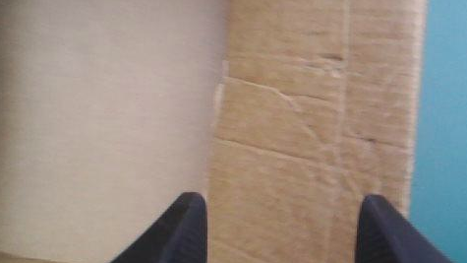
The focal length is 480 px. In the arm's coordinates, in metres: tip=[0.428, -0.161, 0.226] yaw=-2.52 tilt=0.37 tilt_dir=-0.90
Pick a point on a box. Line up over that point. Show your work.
Box: pixel (96, 75)
Going straight down, the gripper lands at: (282, 158)
Offset right in the image ≈ -0.107 m
Offset up in the image ≈ 0.045 m
Image right, in the arm's axes = (cos(yaw), sin(yaw)) = (cos(-2.52), sin(-2.52)) = (-0.813, -0.582)
Image up, in the arm's axes = (-sin(yaw), cos(yaw)) = (0.582, -0.813)
Move = offset right × image right + offset up × image up = -0.107 × (-0.813, -0.582) + 0.045 × (0.582, -0.813) = (0.113, 0.026) m
Goal = tip + move = (0.428, -0.161) + (0.113, 0.026) = (0.541, -0.135) m
Length of the move = √(0.113² + 0.026²) = 0.116 m
Already lined up (within 0.02 m)? 0.116 ≥ 0.02, so no
